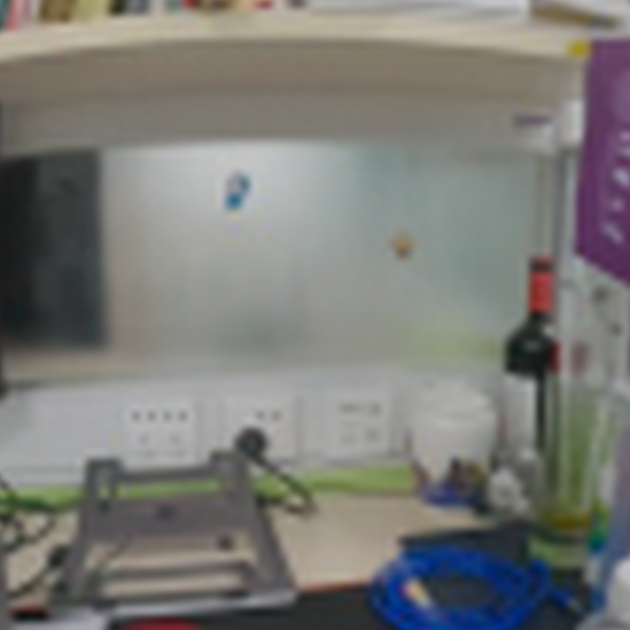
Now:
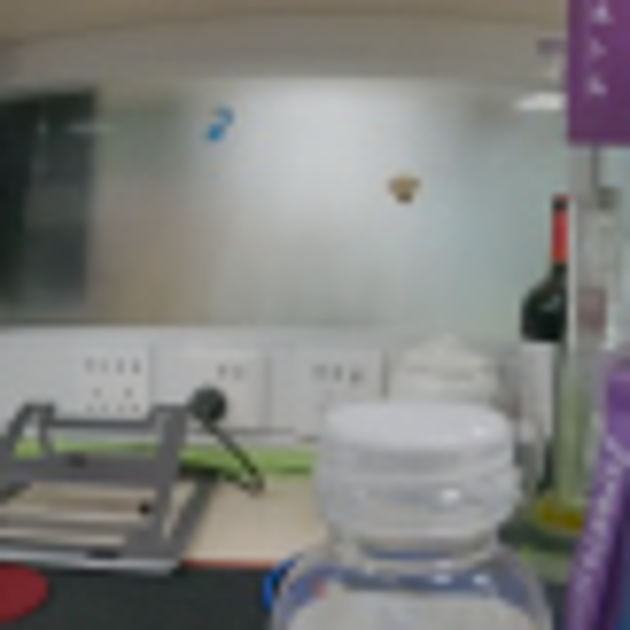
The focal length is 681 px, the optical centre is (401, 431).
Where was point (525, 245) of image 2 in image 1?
[504, 293]
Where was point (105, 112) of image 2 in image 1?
[123, 177]
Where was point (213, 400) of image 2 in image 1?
[256, 438]
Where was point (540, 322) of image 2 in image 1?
[522, 359]
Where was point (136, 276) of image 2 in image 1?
[164, 331]
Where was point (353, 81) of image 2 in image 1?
[357, 152]
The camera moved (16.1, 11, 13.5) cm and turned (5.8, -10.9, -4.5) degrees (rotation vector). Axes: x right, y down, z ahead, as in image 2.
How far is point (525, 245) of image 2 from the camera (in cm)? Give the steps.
In image 1: (504, 293)
Lens distortion: too large to triangulate
Depth by eye ≈ 66.3 cm
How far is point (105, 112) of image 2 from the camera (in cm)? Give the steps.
In image 1: (123, 177)
Lens distortion: too large to triangulate
Depth by eye ≈ 60.5 cm
